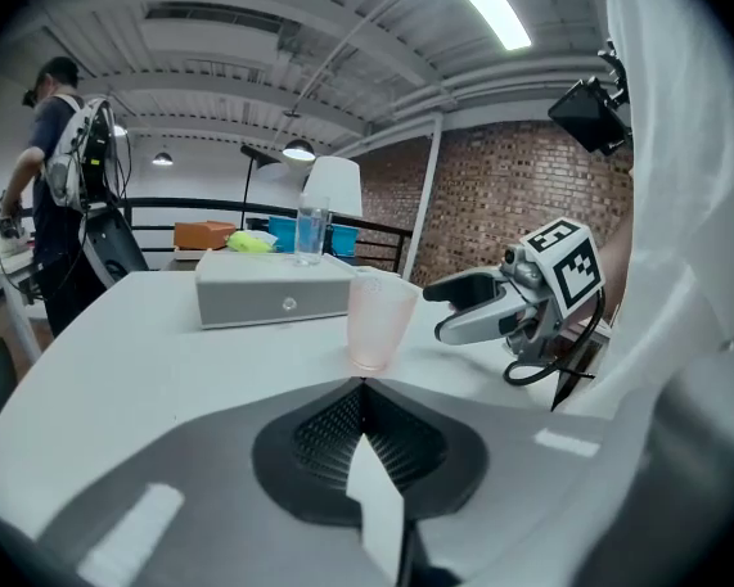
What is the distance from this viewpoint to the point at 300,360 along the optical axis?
0.215 m

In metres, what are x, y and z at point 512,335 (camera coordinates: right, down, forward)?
(0.173, 0.052, 0.201)

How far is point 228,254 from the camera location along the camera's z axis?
0.297 metres

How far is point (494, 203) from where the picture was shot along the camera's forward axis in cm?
164.0

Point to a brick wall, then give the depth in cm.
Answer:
(528, 186), 134.7 cm

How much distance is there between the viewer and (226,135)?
314.5 cm

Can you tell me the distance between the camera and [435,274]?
2260 mm

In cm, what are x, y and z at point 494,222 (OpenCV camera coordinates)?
(126.9, -68.9, 167.0)

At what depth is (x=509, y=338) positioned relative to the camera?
20.5 centimetres

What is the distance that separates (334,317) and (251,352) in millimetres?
152

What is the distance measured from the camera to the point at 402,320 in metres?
0.205

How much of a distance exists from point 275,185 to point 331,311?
18.057 feet

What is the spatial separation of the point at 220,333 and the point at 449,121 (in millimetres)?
3006

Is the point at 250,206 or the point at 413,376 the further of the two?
the point at 250,206

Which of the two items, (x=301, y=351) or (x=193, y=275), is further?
(x=193, y=275)

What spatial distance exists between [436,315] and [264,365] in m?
0.361

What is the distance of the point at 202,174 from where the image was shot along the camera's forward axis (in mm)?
3319

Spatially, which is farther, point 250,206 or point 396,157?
point 396,157
